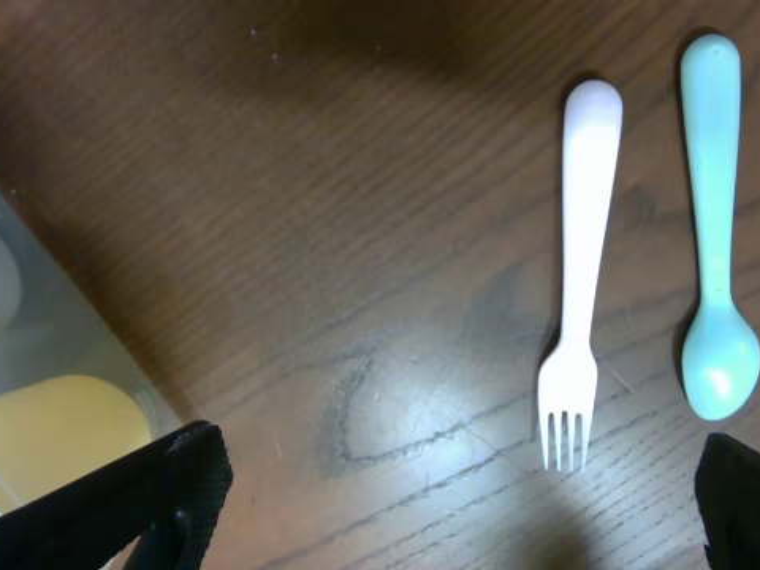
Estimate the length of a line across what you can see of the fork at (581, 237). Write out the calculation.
Real size ≈ 16.5 cm
Edge pixels: (558, 469), (597, 81)
Size in pixels = √((597 − 558)² + (469 − 81)²) = 390 px
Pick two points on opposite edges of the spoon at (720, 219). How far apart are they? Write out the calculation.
Real size ≈ 15.4 cm
Edge pixels: (720, 35), (722, 418)
Size in pixels = √((722 − 720)² + (418 − 35)²) = 383 px
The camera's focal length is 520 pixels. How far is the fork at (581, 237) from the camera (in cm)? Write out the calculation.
Depth = focal length × real size ÷ size in pixels = 520 × 16.5 ÷ 390 = 22.0 cm
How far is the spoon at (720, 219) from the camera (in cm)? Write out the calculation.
Depth = focal length × real size ÷ size in pixels = 520 × 15.4 ÷ 383 = 20.9 cm
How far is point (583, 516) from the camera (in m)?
0.241
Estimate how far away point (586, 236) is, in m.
0.203
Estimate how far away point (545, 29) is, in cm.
19.2
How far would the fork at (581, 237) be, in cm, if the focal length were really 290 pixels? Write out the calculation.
Depth = focal length × real size ÷ size in pixels = 290 × 16.5 ÷ 390 = 12.3 cm
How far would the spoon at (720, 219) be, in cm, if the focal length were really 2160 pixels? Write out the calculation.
Depth = focal length × real size ÷ size in pixels = 2160 × 15.4 ÷ 383 = 86.9 cm
